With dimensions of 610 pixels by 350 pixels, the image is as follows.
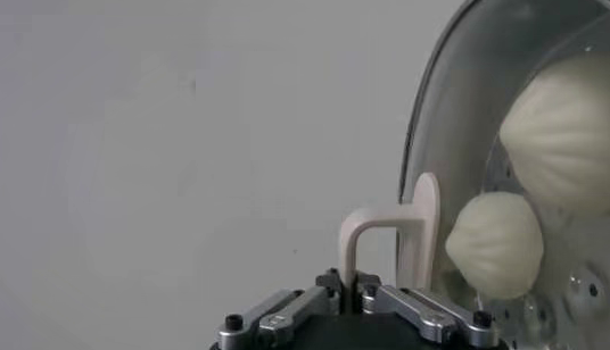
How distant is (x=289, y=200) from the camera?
523 mm

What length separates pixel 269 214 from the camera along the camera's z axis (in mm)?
525

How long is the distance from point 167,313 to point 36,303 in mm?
185

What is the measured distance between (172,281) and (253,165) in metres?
0.203

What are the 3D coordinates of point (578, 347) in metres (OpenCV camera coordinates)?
(0.154, 0.097, 0.198)

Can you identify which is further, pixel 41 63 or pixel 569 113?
pixel 41 63

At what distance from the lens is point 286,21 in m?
0.489

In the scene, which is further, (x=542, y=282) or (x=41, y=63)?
(x=41, y=63)

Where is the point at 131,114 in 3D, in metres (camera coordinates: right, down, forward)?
(-0.228, -0.079, 0.510)

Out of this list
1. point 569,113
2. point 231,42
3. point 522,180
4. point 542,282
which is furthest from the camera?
point 231,42

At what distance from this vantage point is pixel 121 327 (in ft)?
1.782

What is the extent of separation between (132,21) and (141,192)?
222 millimetres

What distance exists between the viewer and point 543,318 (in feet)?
0.740

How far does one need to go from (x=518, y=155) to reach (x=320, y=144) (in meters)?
0.343

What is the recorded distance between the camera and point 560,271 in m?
0.211

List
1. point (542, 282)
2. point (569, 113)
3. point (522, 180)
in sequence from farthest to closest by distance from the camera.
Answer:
point (542, 282) > point (522, 180) > point (569, 113)

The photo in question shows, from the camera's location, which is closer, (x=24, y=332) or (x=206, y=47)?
(x=206, y=47)

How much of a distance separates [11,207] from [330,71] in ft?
1.545

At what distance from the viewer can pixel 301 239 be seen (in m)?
0.528

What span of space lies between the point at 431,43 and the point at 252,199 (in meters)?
0.316

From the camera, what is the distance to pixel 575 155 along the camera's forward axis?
0.159 m

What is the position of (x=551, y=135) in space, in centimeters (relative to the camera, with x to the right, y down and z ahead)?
(11.2, -1.8, 16.5)

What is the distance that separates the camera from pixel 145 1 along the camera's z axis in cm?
49.1
